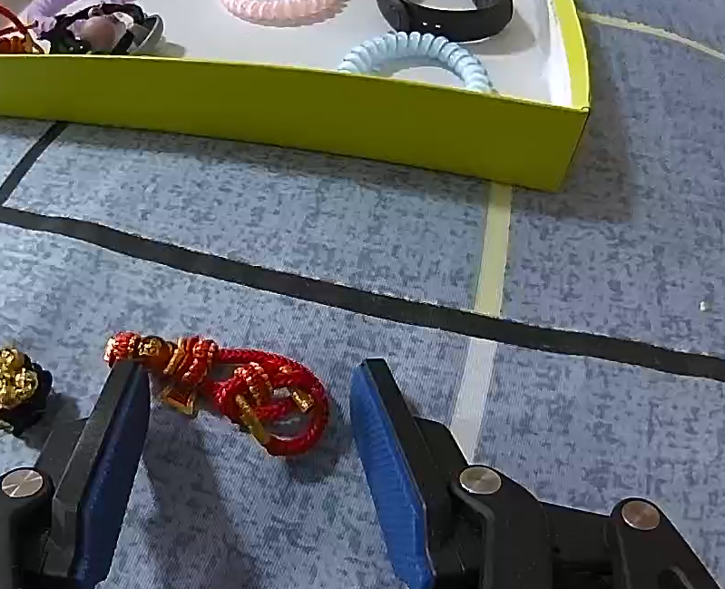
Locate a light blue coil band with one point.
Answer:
[416,51]

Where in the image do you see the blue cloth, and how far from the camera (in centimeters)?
(659,444), 12.0 centimeters

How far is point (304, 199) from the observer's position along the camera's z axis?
0.512 ft

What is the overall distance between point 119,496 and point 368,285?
0.080 metres

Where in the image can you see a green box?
[250,108]

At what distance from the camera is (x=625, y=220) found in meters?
0.156

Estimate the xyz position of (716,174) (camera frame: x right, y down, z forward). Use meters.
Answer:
(0.130, -0.037, 0.169)

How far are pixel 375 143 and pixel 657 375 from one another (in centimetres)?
10.2

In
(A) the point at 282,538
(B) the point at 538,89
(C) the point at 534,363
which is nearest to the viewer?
(A) the point at 282,538

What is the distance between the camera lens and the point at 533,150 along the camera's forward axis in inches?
5.83

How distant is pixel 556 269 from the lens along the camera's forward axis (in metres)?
0.147

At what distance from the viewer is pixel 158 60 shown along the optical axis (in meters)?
0.141

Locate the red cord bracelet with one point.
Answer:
(250, 385)

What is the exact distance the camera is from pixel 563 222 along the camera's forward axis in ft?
0.510

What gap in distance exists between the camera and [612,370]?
0.131m

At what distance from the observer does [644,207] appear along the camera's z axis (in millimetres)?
159

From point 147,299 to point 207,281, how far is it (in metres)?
0.016

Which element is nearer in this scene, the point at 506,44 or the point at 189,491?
the point at 189,491

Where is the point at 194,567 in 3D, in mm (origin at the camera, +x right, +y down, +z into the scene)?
(-32, 58, 104)

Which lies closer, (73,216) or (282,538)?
(282,538)

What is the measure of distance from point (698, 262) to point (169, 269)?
0.155 meters
